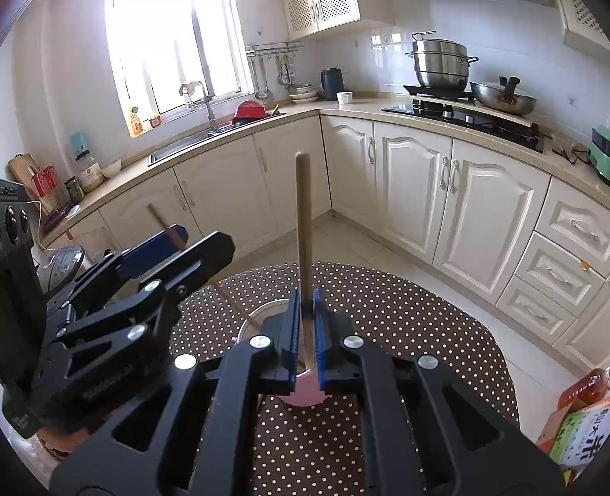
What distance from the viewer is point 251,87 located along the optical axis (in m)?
1.515

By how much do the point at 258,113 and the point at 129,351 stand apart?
4.943 ft

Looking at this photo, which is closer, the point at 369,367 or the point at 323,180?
the point at 369,367

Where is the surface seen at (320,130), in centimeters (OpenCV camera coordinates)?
(9.6, -74.9, 142.4)

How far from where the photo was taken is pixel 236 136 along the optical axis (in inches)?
44.67

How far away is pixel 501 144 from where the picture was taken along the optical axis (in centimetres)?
56.1

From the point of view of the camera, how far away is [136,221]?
0.980 meters

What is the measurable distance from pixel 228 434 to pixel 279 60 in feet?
6.994

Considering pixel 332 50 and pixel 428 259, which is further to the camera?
pixel 332 50

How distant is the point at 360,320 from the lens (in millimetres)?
322

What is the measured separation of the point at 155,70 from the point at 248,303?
175.6 cm

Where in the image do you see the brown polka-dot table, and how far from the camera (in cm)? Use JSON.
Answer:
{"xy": [402, 314], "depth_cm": 31.3}

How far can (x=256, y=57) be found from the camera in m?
1.408

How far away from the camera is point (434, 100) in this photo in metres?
0.784

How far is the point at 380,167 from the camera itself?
46.58 inches

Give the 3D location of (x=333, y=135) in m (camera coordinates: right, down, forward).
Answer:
(0.173, -0.686, 1.357)

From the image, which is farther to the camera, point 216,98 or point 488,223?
point 216,98

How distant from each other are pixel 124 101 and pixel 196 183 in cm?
90.7
